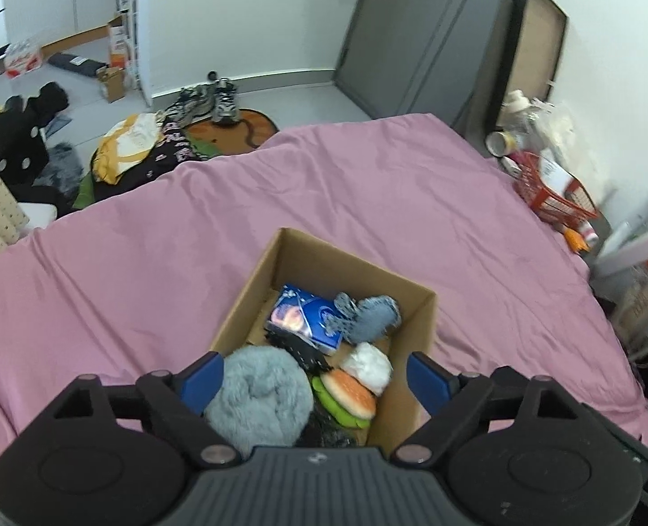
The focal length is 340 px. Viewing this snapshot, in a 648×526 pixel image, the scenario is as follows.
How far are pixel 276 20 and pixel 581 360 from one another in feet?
4.741

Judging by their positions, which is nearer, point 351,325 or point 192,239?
point 351,325

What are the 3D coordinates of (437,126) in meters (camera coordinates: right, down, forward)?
(0.230, -0.279, 0.611)

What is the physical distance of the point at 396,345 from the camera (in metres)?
0.303

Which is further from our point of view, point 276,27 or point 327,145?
point 276,27

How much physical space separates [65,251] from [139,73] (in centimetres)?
121.6

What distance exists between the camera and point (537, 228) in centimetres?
51.0

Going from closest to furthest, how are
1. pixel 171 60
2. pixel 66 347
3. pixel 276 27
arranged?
pixel 66 347 < pixel 171 60 < pixel 276 27

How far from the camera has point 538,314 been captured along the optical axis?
0.408 metres

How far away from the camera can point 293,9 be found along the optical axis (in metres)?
1.070

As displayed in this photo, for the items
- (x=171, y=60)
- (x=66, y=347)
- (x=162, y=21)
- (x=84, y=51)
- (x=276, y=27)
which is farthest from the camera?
(x=84, y=51)

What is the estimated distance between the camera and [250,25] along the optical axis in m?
1.045

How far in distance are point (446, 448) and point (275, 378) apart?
180 millimetres

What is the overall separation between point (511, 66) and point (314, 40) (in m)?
1.011

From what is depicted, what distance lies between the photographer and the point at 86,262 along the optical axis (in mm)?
302

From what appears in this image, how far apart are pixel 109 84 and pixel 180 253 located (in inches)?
48.49

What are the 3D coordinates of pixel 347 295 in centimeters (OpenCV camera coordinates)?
(2.2, 3.0, 31.3)

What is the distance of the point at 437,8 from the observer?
91.4 cm

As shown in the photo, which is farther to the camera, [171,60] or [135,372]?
[171,60]

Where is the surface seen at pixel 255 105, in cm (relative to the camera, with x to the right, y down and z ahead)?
(-28.2, -66.2, 126.8)

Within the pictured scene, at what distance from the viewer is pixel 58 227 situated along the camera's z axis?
310mm

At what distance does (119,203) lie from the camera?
354mm

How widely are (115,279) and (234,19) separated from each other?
3.829 feet
